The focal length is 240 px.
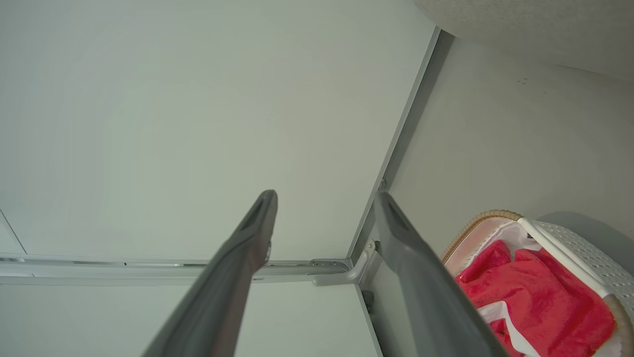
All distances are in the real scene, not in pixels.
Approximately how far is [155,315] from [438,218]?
2.802 feet

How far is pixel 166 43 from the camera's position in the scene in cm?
53.9

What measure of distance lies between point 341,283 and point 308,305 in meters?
0.153

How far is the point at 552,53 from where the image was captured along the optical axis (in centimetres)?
23.9

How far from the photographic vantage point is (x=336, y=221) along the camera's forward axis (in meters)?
0.922

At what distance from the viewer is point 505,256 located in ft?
1.252

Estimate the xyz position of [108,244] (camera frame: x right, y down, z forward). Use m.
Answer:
(-0.693, 0.221, 0.787)

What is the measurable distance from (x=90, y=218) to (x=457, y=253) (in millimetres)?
985

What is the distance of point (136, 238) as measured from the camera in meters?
0.792

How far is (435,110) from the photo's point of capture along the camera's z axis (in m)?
0.701

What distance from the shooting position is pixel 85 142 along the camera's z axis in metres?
0.604

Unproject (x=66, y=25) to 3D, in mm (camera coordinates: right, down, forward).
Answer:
(-524, -318, 476)

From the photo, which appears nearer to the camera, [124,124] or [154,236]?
[124,124]

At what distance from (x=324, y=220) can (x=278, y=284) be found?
0.278m

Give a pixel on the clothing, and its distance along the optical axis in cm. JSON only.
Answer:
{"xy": [535, 292], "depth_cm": 28.2}

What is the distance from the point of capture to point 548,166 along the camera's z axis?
41.2 centimetres

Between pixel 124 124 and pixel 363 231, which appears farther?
pixel 363 231
